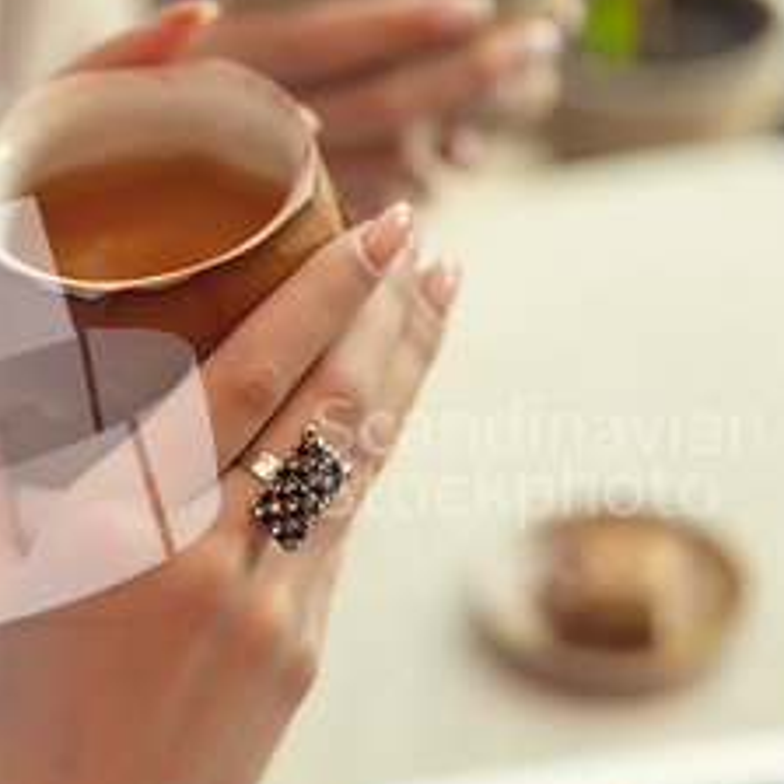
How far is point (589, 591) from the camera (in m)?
0.68
